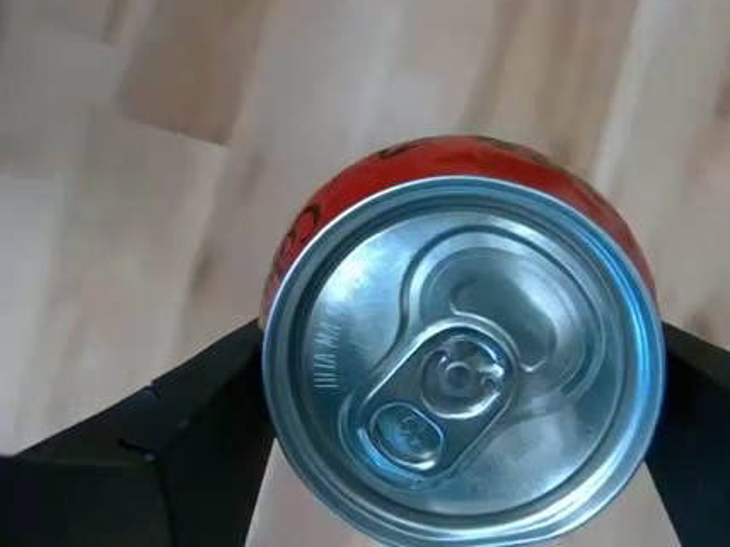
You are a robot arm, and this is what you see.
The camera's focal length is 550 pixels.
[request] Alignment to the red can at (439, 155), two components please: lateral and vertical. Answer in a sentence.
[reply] The offset is 0.5 centimetres left and 4.1 centimetres up.
